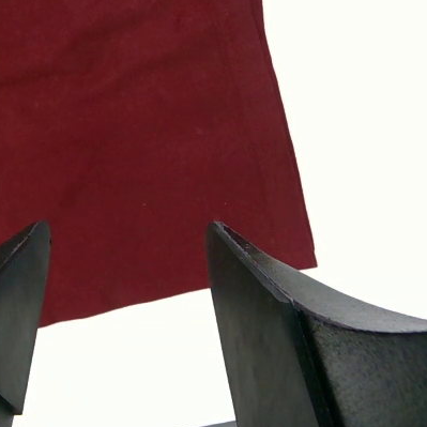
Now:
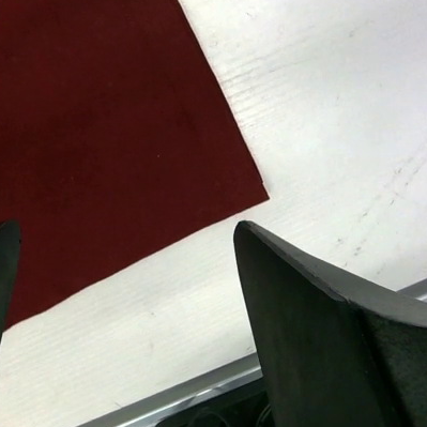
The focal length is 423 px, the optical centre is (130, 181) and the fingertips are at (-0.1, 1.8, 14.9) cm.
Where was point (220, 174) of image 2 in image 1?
[277, 233]
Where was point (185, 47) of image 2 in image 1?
[272, 114]
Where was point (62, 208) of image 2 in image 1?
[128, 229]
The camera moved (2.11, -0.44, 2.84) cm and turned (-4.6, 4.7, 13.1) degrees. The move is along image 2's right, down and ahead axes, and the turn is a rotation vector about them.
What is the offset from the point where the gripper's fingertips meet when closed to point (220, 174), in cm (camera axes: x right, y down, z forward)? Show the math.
Same point in image 1: (277, 233)
Lens distortion: small
Without the rotation = (277, 233) rotated by (4.6, -4.7, -13.1) degrees = (243, 168)
Disparity in x = 243 - 220 = 23 px
Pixels from centre = 243 - 130 = 113 px
Depth = (focal length × move right - pixels from centre × move ahead) / disparity = (423 × 2.11 - 113 × 2.84) / 23 = (892.53 - 320.92) / 23 = 571.61 / 23 = 24.9 cm
Right of the camera = (x - centre x) × depth / focal length = (220 - 130) × 24.9 / 423 = 5.3 cm
Down from the camera = (y - centre y) × depth / focal length = (174 - 181) × 24.9 / 423 = -0.4 cm
From the fingertips = (right, down, depth) - fingertips = (5.3, -0.4, 24.9) - (-0.1, 1.8, 14.9) = (5.4, -2.2, 10.0) cm
Between the fingers? no
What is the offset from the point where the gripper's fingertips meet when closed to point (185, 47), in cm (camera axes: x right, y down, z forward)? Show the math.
Same point in image 1: (272, 114)
Lens distortion: small
Without the rotation = (272, 114) rotated by (4.6, -4.7, -13.1) degrees = (214, 54)
Disparity in x = 214 - 185 = 29 px
Pixels from centre = 214 - 130 = 84 px
Depth = (focal length × move right - pixels from centre × move ahead) / disparity = (423 × 2.11 - 84 × 2.84) / 29 = (892.53 - 238.56) / 29 = 653.97 / 29 = 22.6 cm
Right of the camera = (x - centre x) × depth / focal length = (185 - 130) × 22.6 / 423 = 2.9 cm
Down from the camera = (y - centre y) × depth / focal length = (47 - 181) × 22.6 / 423 = -7.2 cm
From the fingertips = (right, down, depth) - fingertips = (2.9, -7.2, 22.6) - (-0.1, 1.8, 14.9) = (3.0, -9.0, 7.7) cm
Between the fingers? no
